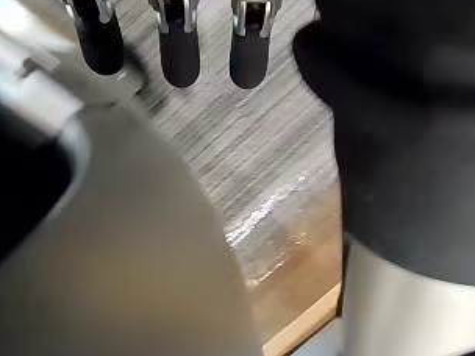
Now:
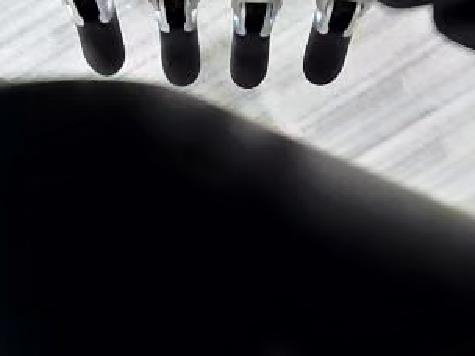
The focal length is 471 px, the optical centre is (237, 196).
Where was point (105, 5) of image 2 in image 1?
on the gripper
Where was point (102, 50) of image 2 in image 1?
on the gripper
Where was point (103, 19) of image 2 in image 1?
on the gripper
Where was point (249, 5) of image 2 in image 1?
on the gripper
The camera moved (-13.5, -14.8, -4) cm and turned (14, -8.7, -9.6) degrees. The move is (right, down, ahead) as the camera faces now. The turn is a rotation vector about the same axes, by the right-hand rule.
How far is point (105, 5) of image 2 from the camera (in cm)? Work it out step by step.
Match in image 1: it moves with the camera, so can't triangulate
Depth ≈ 13.7 cm
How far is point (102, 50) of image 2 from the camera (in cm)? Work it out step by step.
Match in image 1: it moves with the camera, so can't triangulate
Depth ≈ 15.5 cm
